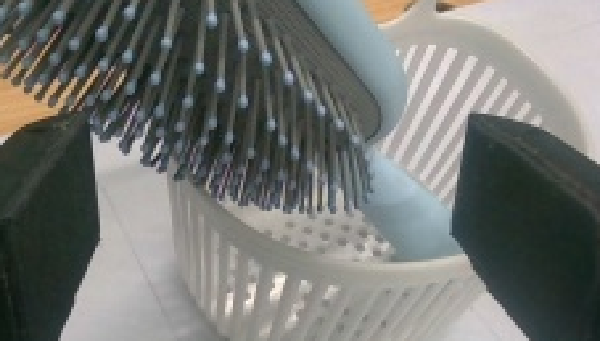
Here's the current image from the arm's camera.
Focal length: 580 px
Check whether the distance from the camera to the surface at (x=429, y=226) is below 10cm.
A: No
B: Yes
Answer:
A: No
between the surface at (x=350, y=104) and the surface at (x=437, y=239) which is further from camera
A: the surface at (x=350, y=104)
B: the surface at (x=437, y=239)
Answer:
B: the surface at (x=437, y=239)
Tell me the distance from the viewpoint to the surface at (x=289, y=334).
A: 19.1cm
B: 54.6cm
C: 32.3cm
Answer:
A: 19.1cm
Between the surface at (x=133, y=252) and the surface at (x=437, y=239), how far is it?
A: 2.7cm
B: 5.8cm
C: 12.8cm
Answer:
C: 12.8cm
